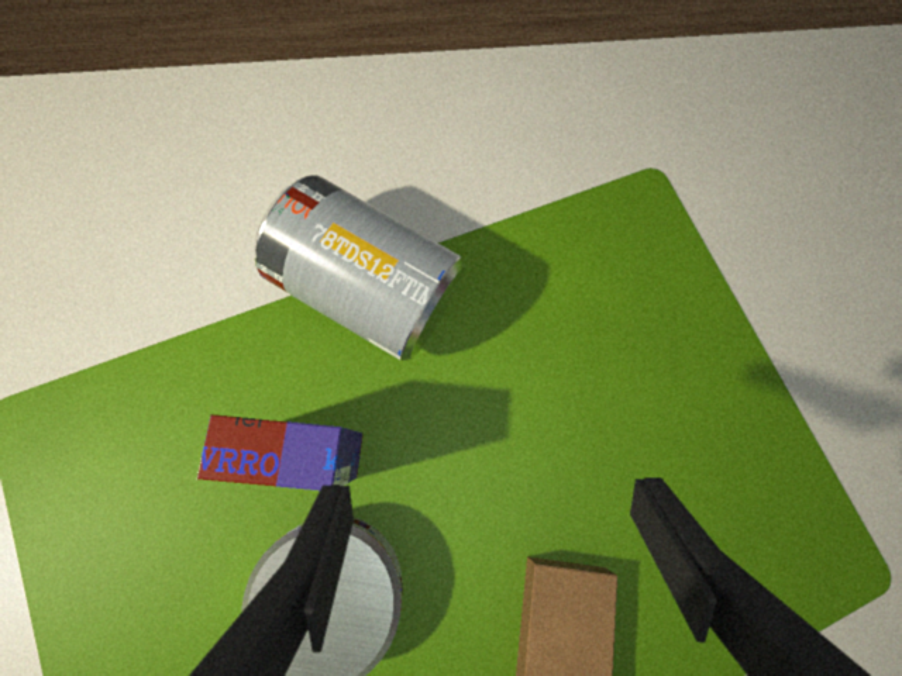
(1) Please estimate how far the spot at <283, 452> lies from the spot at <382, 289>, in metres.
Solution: 0.098
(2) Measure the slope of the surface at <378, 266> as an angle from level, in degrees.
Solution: 7
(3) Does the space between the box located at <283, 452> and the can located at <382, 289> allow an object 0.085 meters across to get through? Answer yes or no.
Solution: no
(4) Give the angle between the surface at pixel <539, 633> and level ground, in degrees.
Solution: 0
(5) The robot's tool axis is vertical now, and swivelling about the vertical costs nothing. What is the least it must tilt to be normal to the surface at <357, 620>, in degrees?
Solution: 0
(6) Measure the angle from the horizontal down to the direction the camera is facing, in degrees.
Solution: 76
